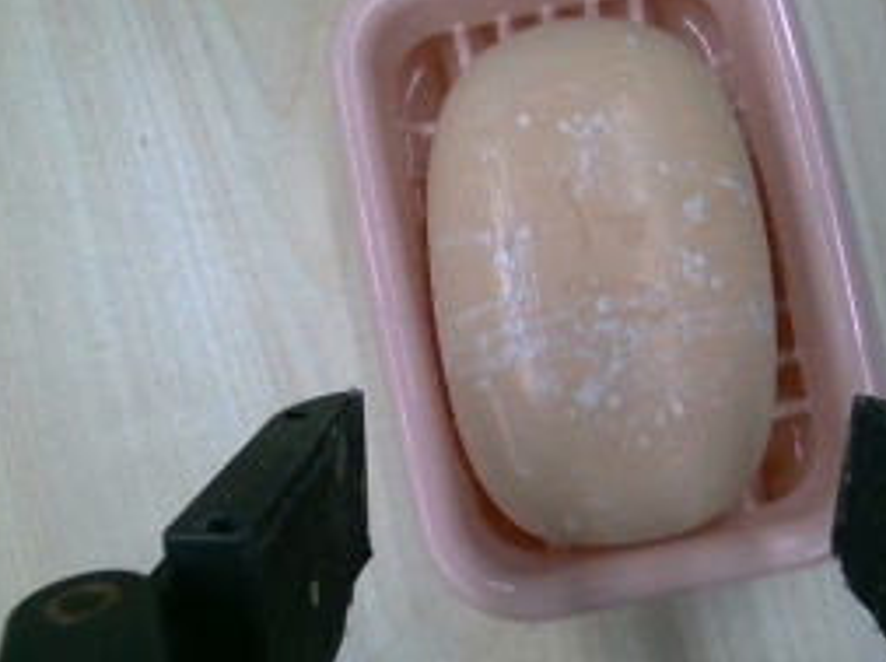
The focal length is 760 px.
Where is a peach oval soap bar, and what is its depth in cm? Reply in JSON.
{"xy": [597, 281], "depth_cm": 12.2}
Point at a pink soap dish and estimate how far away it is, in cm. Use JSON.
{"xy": [372, 229], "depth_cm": 13.5}
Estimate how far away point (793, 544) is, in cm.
13.2
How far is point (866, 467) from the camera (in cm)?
8.5
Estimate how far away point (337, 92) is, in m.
0.137
